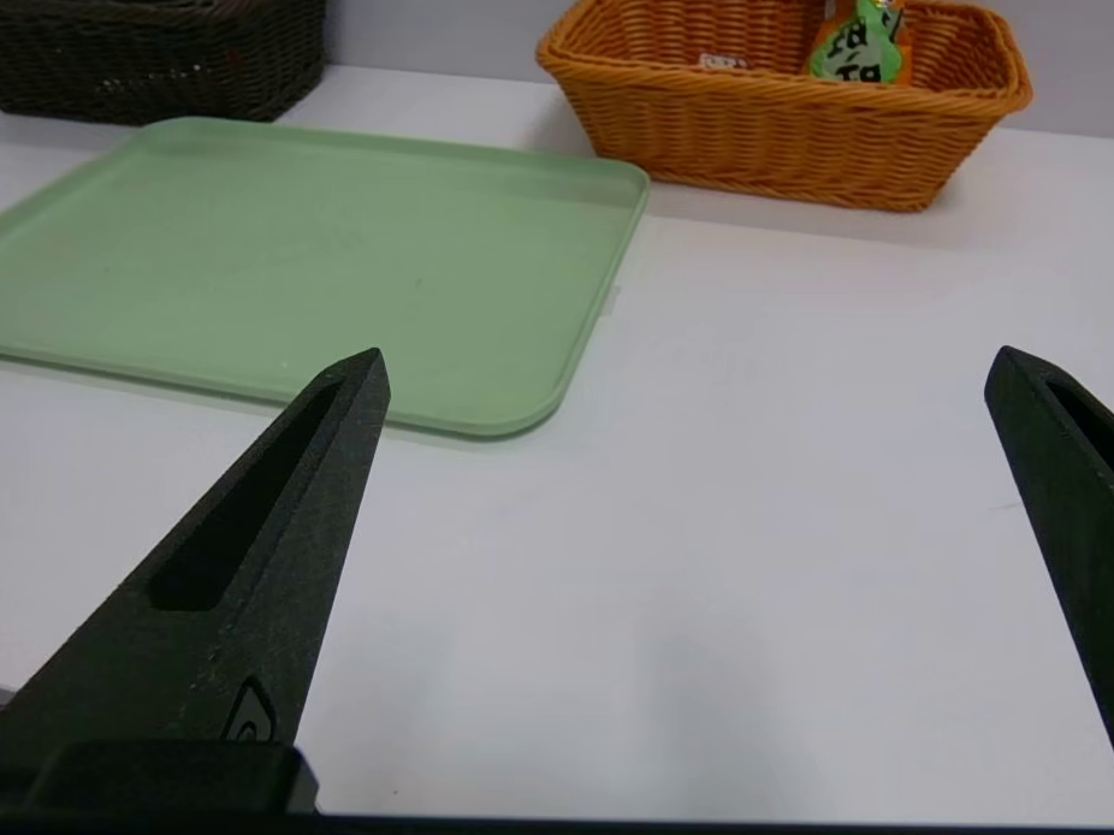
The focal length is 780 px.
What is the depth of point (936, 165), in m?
0.467
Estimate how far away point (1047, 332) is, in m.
0.413
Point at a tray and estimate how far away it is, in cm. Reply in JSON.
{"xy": [244, 249], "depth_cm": 46.6}
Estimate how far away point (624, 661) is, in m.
0.272
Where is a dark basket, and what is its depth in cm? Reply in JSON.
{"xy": [100, 45], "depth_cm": 53.4}
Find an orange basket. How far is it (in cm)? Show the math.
Location: (758, 129)
Edge pixels: (556, 78), (1011, 113)
Apparent size = √((1011 − 556)² + (113 − 78)²) = 456 px
Physical size ≈ 26.0 cm
Depth = focal length × physical size / apparent size = 780 × 26.0 / 456 = 44.5 cm
